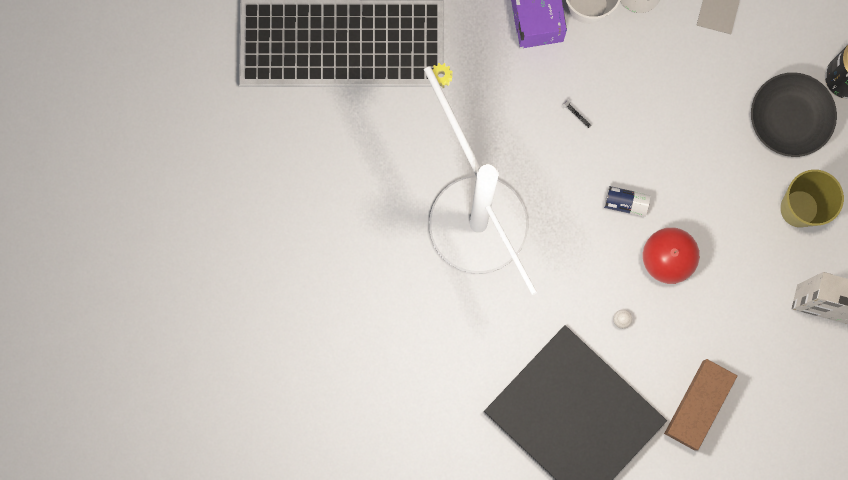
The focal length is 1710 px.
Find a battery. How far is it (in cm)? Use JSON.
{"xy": [627, 201], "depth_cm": 245.9}
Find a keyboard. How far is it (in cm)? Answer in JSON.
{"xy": [339, 42], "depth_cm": 250.8}
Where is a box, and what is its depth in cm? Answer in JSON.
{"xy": [700, 404], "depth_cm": 241.3}
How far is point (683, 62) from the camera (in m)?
2.518
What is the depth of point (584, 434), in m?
2.424
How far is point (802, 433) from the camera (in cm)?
244.7
